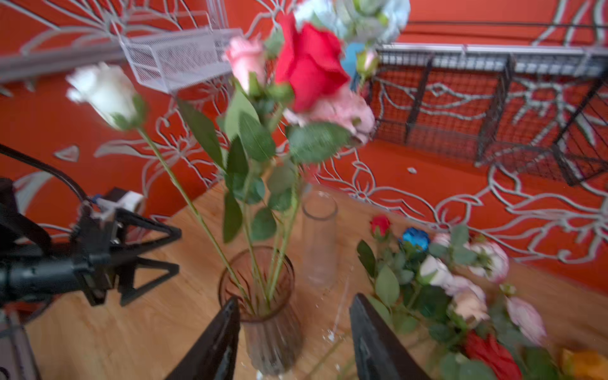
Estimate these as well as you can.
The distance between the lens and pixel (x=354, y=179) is 0.683 metres.
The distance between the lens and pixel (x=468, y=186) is 0.502 metres.
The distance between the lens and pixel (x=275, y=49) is 0.269 metres.
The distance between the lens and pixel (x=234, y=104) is 0.259 metres.
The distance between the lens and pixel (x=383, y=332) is 0.070 metres.
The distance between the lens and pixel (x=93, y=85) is 0.201 metres.
